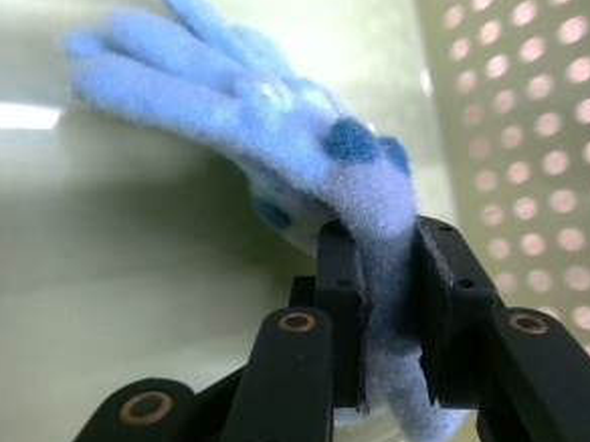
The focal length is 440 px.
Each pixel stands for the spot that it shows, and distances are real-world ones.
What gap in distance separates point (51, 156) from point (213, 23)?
0.198 ft

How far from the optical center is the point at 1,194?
12.4cm

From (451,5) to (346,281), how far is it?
168mm

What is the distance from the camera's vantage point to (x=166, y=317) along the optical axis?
138 mm

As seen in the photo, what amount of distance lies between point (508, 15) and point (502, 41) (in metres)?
0.010

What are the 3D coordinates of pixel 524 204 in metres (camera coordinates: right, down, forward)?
(0.095, -0.007, 0.171)

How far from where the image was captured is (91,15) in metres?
0.140

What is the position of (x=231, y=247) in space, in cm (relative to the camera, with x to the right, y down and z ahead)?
(-2.1, 0.9, 15.1)

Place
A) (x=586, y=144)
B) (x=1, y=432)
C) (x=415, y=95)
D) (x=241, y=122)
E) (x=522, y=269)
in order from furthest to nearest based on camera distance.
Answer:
(x=415, y=95)
(x=522, y=269)
(x=586, y=144)
(x=1, y=432)
(x=241, y=122)

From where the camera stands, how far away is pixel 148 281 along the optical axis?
137 mm

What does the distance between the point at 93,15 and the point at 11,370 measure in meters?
0.103

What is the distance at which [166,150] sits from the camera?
0.145 m

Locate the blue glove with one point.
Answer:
(253, 116)

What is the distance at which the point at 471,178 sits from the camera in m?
0.191

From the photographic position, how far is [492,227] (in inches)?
7.26

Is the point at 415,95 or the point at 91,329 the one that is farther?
the point at 415,95

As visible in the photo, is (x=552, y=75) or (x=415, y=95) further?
(x=415, y=95)

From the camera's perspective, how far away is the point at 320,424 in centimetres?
4.8
